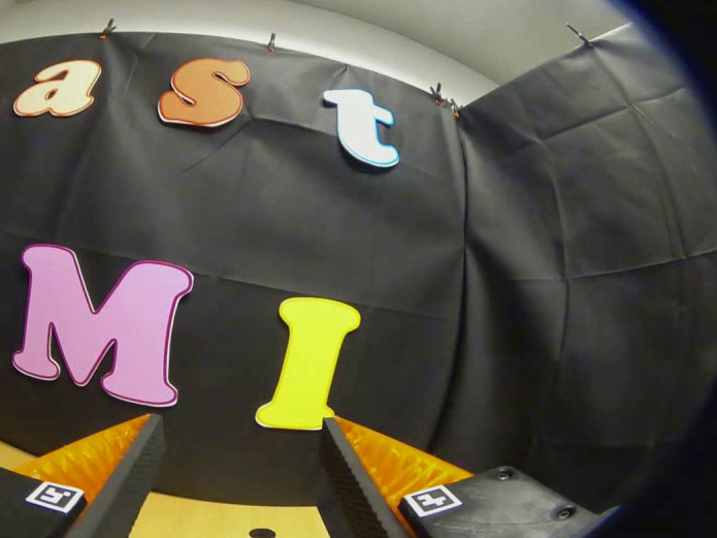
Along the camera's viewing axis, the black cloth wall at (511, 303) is 715 millimetres out.
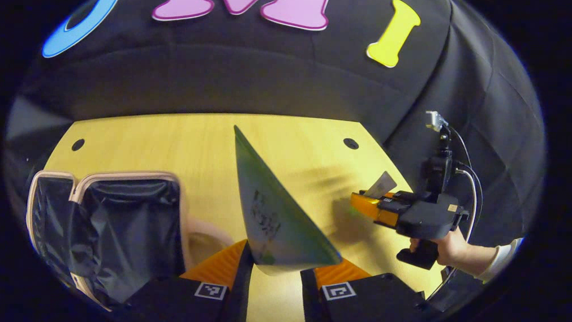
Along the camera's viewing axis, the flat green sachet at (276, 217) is 75 millimetres out.
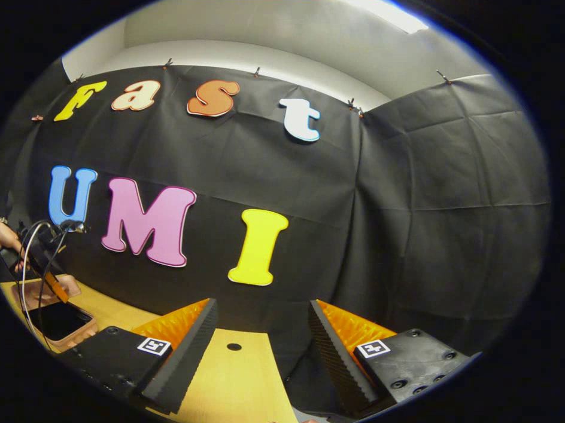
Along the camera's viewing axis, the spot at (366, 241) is 720 millimetres out.
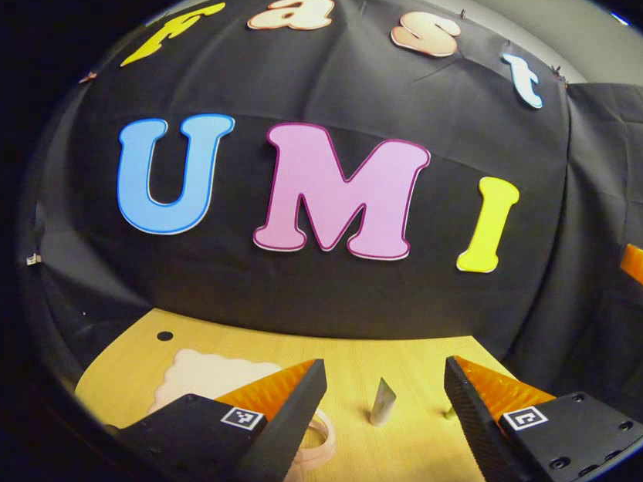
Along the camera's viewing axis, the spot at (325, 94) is 362 millimetres out.
